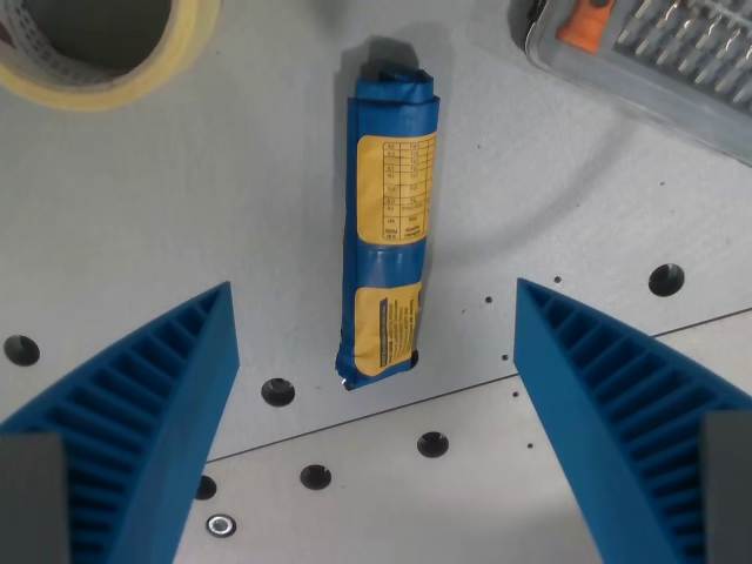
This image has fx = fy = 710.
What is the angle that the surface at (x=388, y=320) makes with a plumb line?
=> 76°
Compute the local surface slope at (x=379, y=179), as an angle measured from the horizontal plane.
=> 14°
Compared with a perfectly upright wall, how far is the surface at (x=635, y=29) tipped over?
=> 74°
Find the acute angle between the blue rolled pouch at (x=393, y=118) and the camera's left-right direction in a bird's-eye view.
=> 88°
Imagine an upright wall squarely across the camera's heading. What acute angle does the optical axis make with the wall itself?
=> 25°
